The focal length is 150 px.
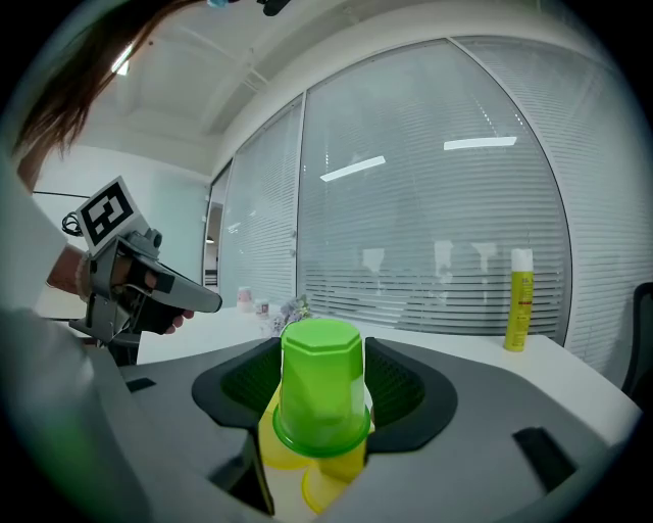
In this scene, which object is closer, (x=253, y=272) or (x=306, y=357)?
(x=306, y=357)

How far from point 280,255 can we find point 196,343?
1.892 ft

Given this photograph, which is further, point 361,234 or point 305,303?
point 361,234

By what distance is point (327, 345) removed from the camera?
89 mm

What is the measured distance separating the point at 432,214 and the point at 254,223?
1022mm

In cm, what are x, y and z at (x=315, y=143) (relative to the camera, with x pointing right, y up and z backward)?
(-4.8, 64.7, -72.3)

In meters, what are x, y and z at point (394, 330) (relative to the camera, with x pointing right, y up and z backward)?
(0.226, -0.222, -0.451)

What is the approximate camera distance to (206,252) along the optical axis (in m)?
1.906

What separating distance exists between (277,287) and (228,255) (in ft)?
2.496

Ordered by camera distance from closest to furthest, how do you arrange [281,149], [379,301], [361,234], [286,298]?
[379,301] < [361,234] < [286,298] < [281,149]

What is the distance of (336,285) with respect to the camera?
621 mm

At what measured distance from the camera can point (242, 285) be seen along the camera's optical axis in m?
1.065

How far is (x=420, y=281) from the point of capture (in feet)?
1.448

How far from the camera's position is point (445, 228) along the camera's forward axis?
0.402 m

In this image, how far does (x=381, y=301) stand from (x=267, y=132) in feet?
5.036

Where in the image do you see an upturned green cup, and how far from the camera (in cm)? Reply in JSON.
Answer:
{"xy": [323, 399], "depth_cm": 8.1}

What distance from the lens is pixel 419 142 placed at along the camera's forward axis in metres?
0.433

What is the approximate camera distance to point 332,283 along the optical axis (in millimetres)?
632
